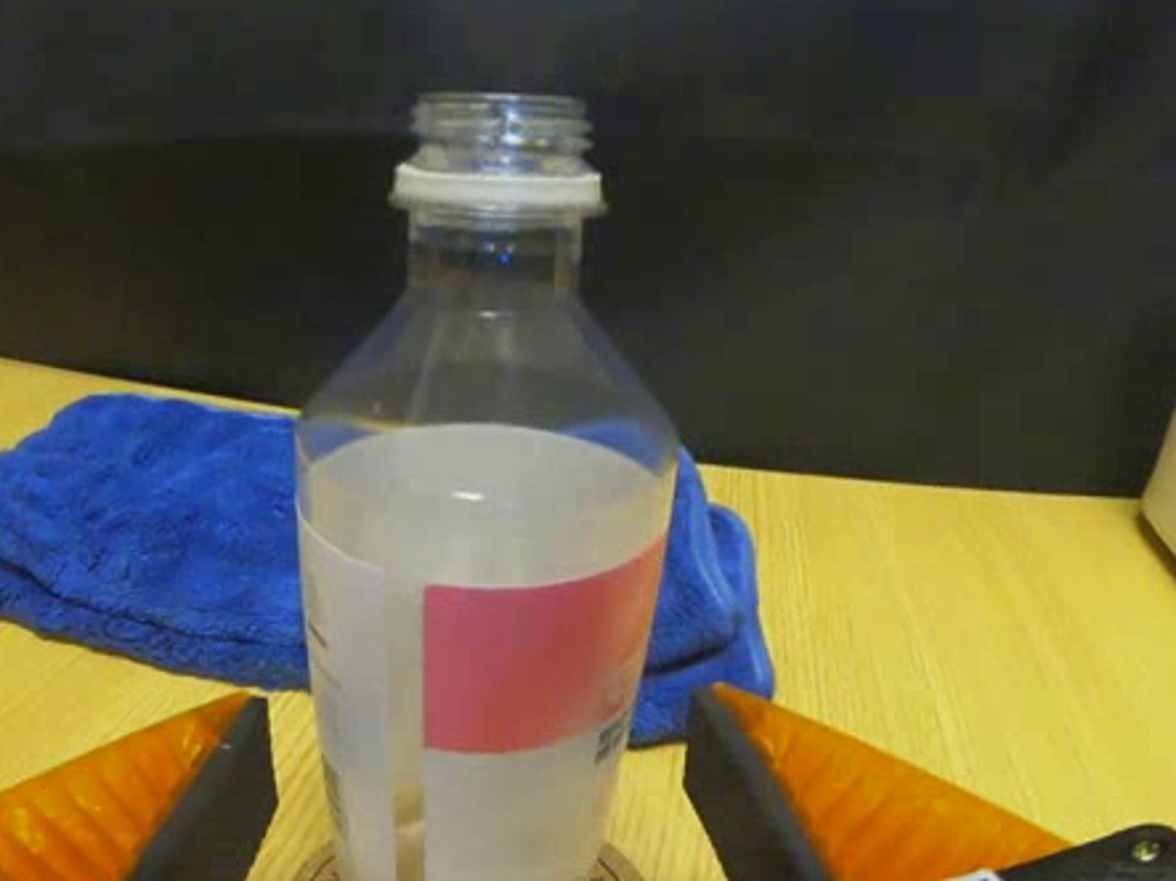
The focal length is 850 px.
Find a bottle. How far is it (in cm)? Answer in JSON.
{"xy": [487, 452], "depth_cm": 10.8}
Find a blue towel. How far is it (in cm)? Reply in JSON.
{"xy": [110, 532], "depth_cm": 28.4}
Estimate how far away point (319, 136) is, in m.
0.444
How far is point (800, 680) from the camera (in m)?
0.254
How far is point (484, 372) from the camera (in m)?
0.113
